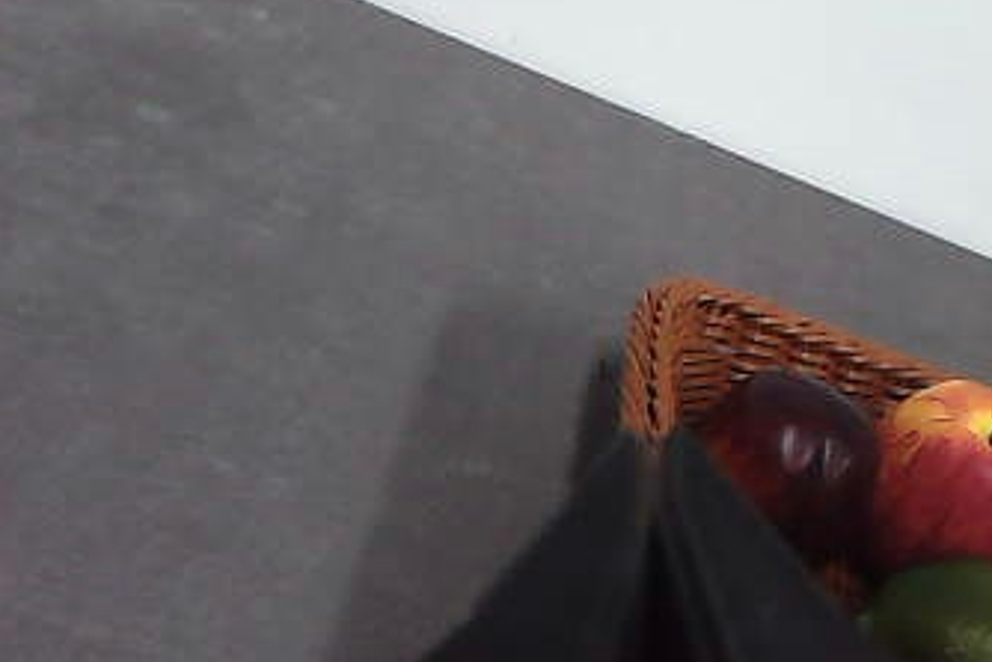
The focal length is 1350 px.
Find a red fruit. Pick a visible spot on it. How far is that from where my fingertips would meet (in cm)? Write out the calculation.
Where the fingertips would meet: pixel (668, 470), depth ≈ 12.3 cm
Red fruit: pixel (975, 479), depth ≈ 43.2 cm
Forward = object depth - fingertip depth = 43.2 - 12.3 = 30.9 cm
Right of the fingertips ≈ 10.1 cm
Down from the fingertips ≈ 7.7 cm
Total distance = √(forward² + right² + down²) = √(30.9² + 10.1² + 7.7²) = 33.4 cm
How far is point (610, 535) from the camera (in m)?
0.101
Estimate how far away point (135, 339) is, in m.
0.437
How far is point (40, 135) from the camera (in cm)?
51.6
